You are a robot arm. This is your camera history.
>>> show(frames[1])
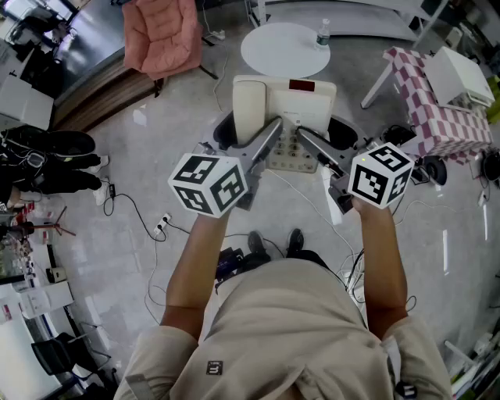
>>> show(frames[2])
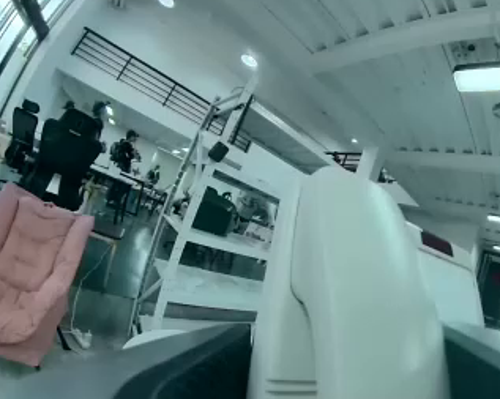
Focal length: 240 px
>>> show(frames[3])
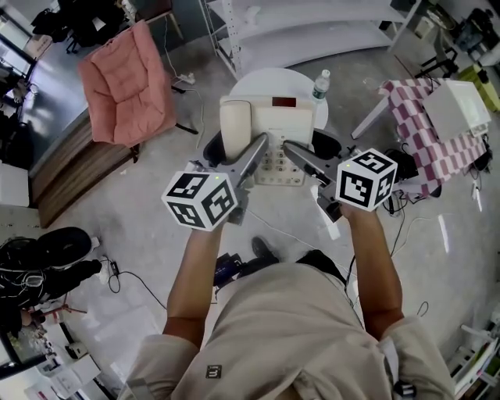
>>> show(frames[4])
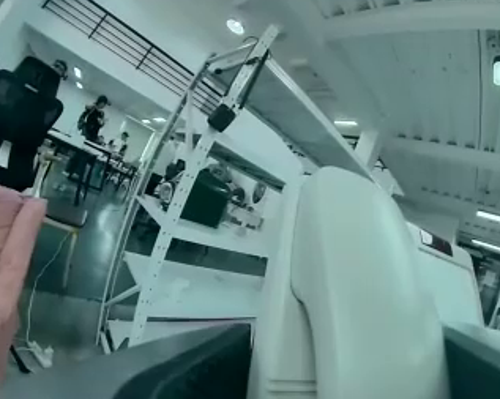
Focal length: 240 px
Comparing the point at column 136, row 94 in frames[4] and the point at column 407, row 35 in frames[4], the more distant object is the point at column 136, row 94 in frames[4].
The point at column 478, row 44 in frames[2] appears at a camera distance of 0.9 meters.
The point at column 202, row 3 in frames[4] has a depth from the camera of 5.9 meters.
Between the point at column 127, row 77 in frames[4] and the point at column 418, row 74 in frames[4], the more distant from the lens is the point at column 127, row 77 in frames[4].
